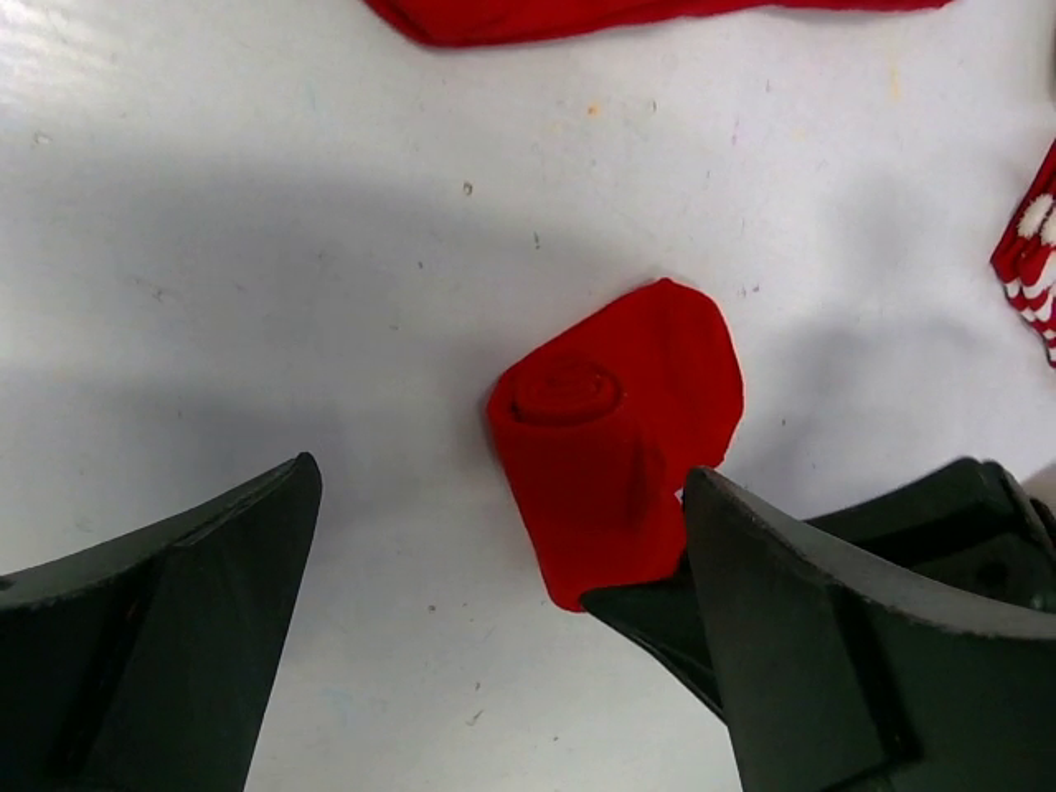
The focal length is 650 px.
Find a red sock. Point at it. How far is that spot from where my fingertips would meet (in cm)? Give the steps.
Where the fingertips would meet: pixel (499, 477), depth ≈ 14.9 cm
Red sock: pixel (603, 419), depth ≈ 17.7 cm
Forward = object depth − fingertip depth = 17.7 − 14.9 = 2.8 cm
Right of the fingertips ≈ 2.7 cm
Down from the fingertips ≈ -1.2 cm
Distance = √(forward² + right² + down²) = √(2.8² + 2.7² + (-1.2)²) = 4.1 cm
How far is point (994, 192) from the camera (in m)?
0.305
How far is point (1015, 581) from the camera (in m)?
0.153
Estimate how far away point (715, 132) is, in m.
0.202
